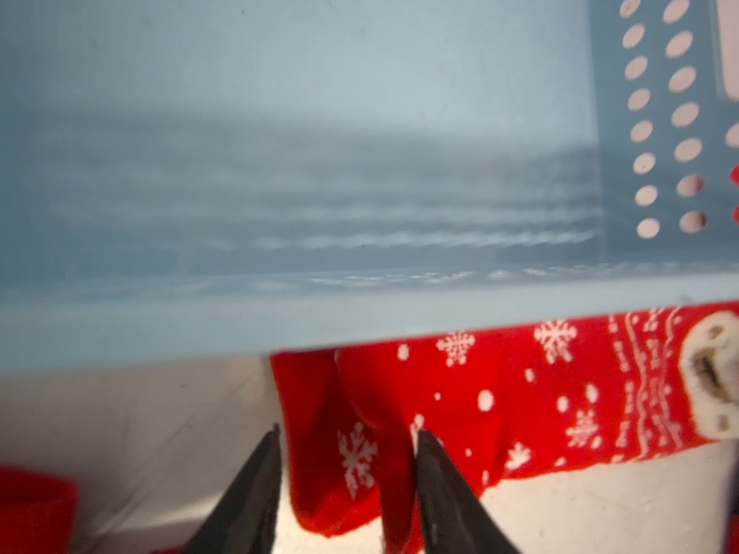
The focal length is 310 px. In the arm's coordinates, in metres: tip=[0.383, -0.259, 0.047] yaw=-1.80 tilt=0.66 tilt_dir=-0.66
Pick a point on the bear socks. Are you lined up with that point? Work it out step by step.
Bear socks: pixel (541, 397)
Spot straight below the gripper: (342, 432)
Offset right in the image ≈ 0.083 m
Offset up in the image ≈ 0.006 m
Image right, in the arm's axes = (cos(yaw), sin(yaw)) = (cos(-1.80), sin(-1.80)) = (-0.227, -0.974)
Image up, in the arm's axes = (-sin(yaw), cos(yaw)) = (0.974, -0.227)
Move = offset right × image right + offset up × image up = 0.083 × (-0.227, -0.974) + 0.006 × (0.974, -0.227) = (-0.013, -0.082) m
Target = tip + move = (0.383, -0.259) + (-0.013, -0.082) = (0.370, -0.341) m
Length of the move = √((-0.013)² + (-0.082)²) = 0.083 m
Lined up (within 0.02 m)? 0.083 ≥ 0.02, so no
